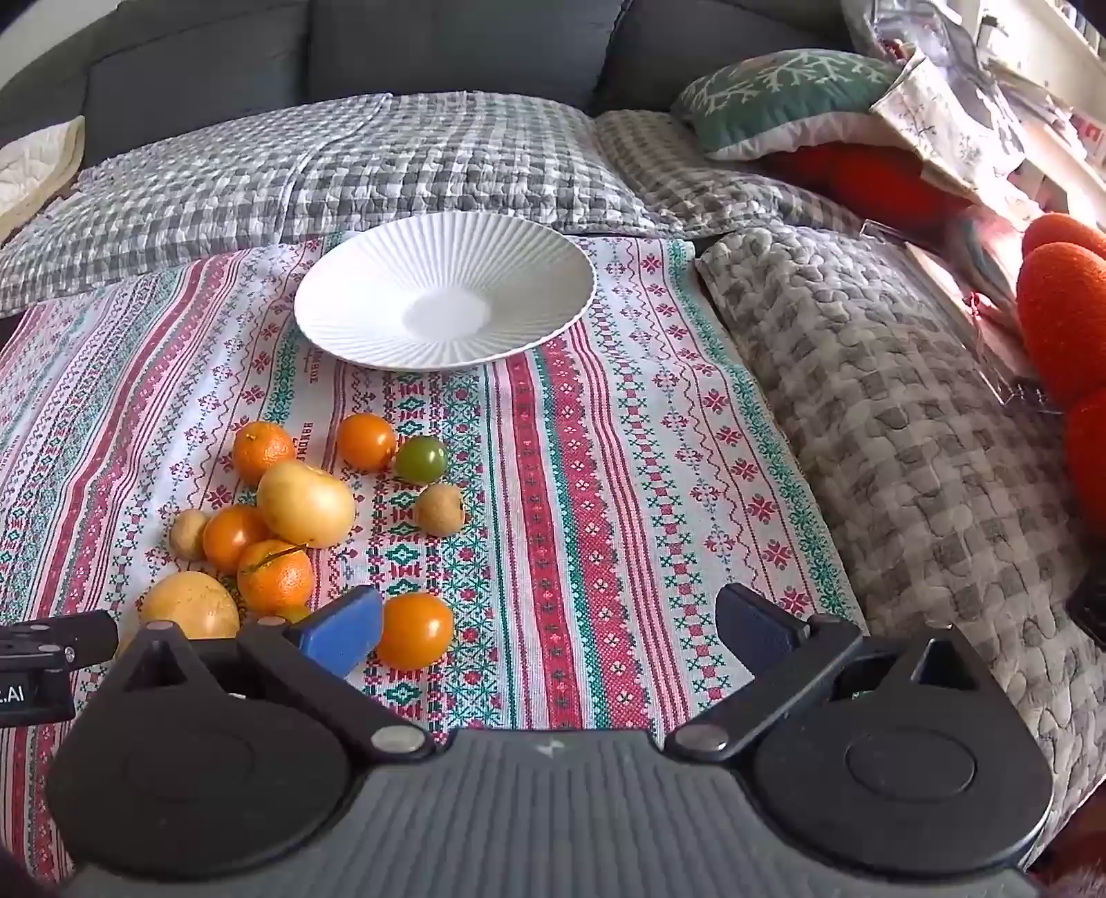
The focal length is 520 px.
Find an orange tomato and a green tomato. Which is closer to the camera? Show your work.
Orange tomato: pixel (416, 637), depth ≈ 19.7 cm
Green tomato: pixel (420, 459), depth ≈ 26.1 cm
Compare the depths: 19.7 < 26.1
Closer: orange tomato
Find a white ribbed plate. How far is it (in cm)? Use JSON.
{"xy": [435, 291], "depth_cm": 37.7}
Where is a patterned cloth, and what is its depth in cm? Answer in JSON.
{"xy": [623, 469], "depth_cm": 28.5}
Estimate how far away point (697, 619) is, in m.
0.233
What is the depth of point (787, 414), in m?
0.334
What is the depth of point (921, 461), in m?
0.241
